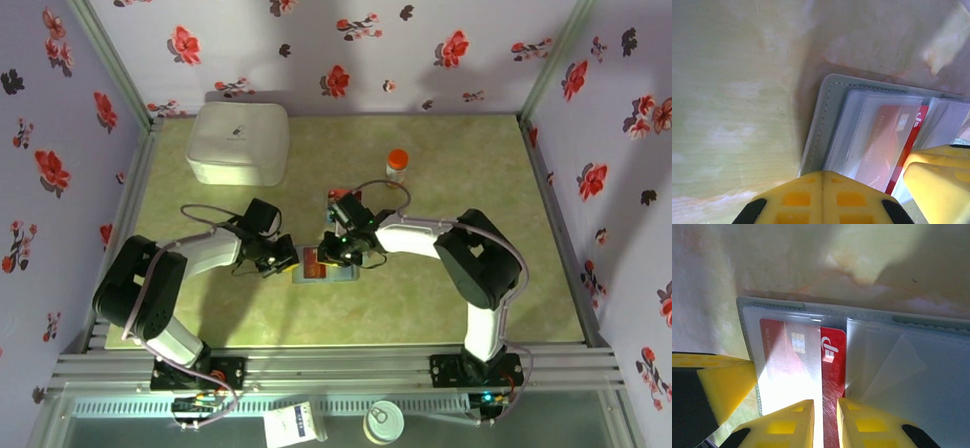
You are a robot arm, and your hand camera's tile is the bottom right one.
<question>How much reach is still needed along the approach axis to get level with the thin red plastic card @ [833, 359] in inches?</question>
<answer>0.3 inches.</answer>
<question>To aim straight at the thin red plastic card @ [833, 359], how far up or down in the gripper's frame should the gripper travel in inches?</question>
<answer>0.9 inches up.</answer>
